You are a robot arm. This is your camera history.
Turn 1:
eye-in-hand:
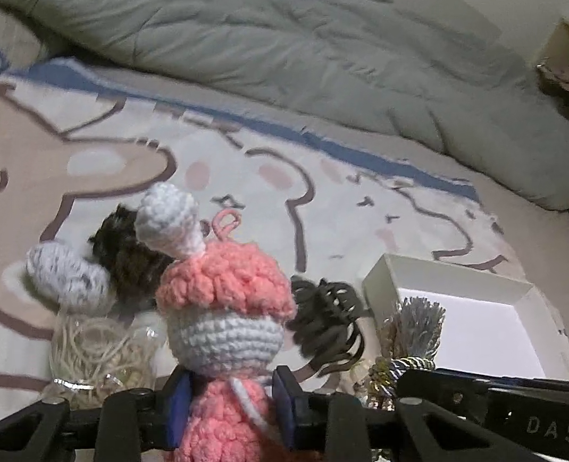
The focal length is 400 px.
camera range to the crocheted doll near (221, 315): 12 cm
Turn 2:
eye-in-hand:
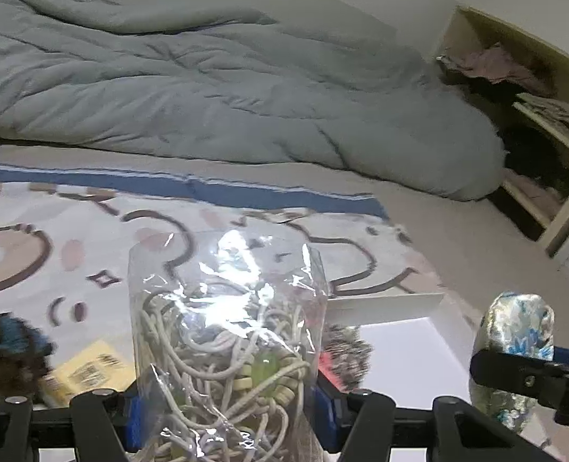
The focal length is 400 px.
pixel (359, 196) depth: 83 cm
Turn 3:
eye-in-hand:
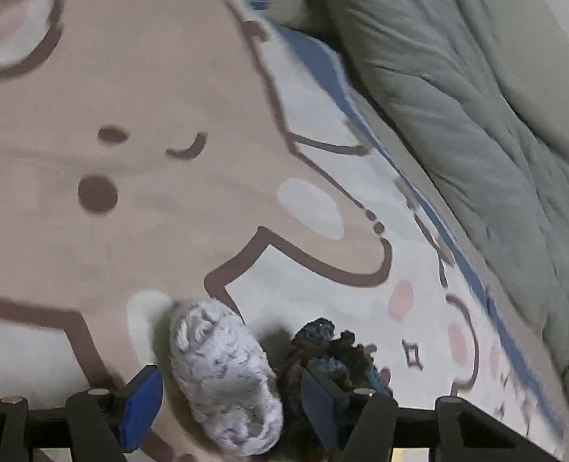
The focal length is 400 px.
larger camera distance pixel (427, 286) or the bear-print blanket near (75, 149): pixel (427, 286)
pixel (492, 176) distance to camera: 56 cm
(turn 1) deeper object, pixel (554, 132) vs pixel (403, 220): pixel (554, 132)
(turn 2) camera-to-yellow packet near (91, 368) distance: 28 cm
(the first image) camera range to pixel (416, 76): 82 cm
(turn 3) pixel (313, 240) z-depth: 30 cm
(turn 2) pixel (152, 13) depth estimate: 85 cm
